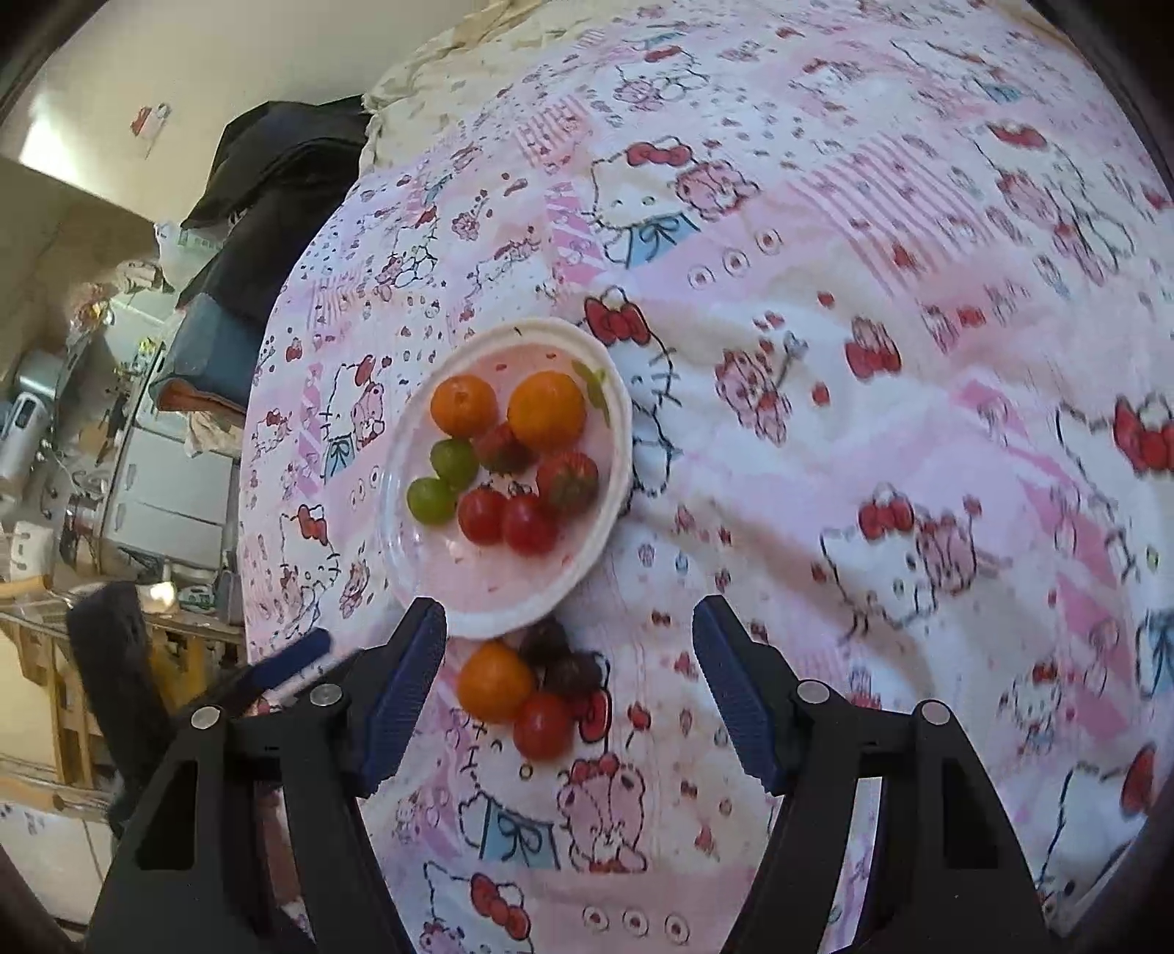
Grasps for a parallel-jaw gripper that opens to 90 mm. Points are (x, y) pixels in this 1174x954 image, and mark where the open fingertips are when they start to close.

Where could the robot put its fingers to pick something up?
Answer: [[422, 472], [434, 544]]

